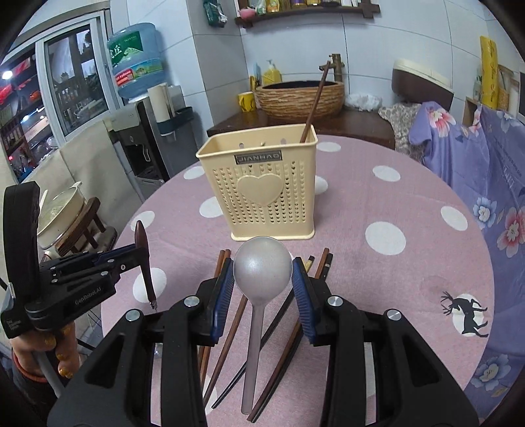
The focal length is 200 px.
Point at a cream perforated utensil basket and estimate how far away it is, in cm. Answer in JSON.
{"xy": [262, 184], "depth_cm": 24.0}
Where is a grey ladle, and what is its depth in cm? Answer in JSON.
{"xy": [262, 268], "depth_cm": 11.5}
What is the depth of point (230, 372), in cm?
16.9
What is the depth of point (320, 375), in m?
0.153
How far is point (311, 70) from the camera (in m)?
0.859
